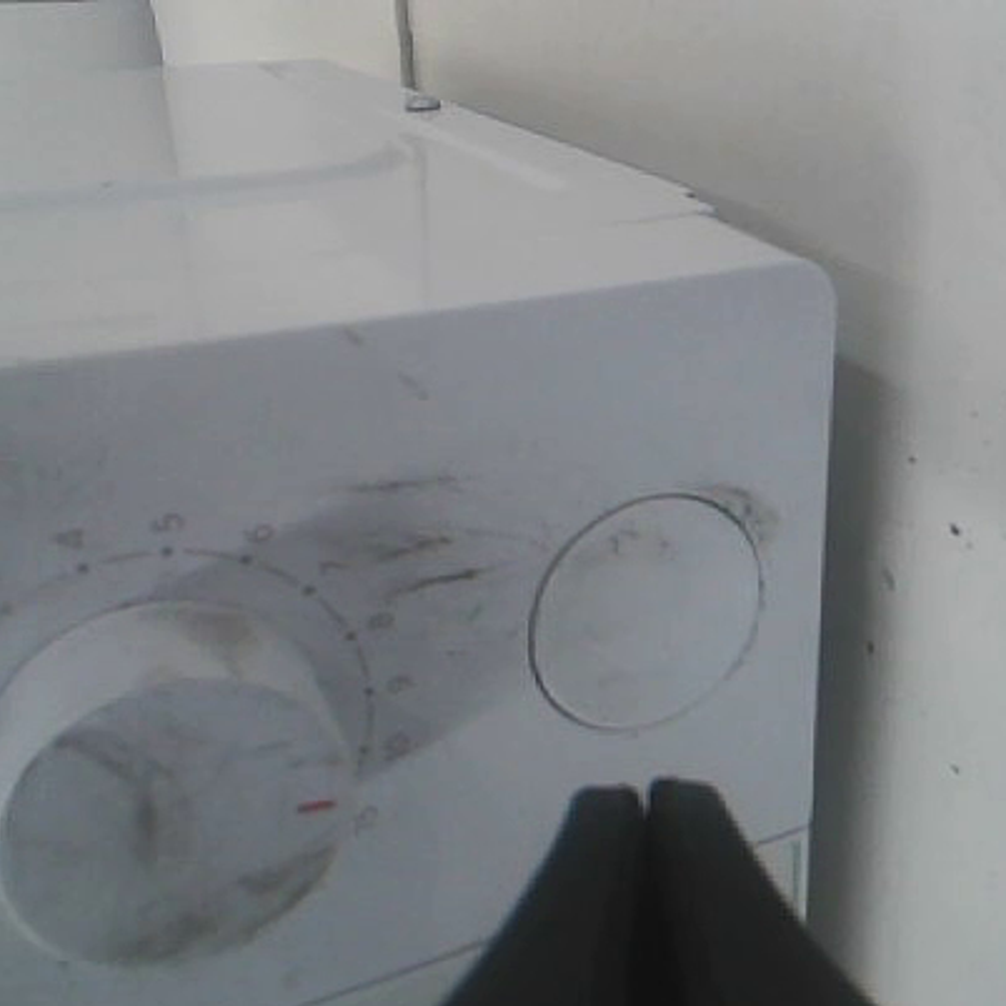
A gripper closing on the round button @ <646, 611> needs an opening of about 3 cm.
